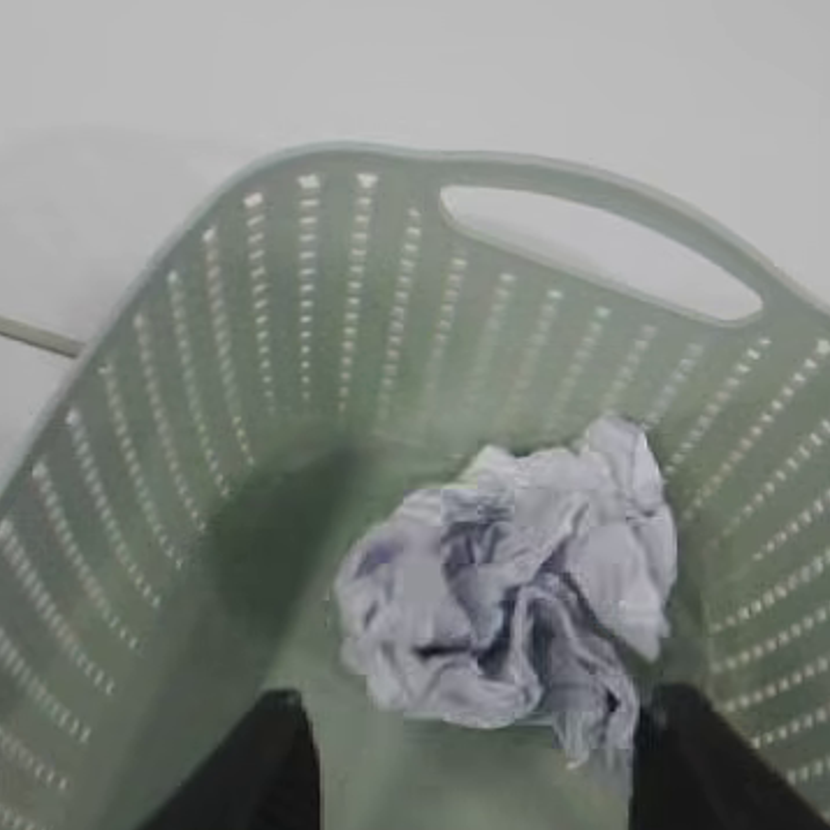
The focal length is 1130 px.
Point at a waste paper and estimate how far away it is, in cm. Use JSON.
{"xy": [511, 585], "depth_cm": 23.7}
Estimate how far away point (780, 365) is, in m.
0.233
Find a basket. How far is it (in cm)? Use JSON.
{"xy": [198, 390], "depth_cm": 23.6}
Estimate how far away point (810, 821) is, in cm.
8.9
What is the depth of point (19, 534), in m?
0.187
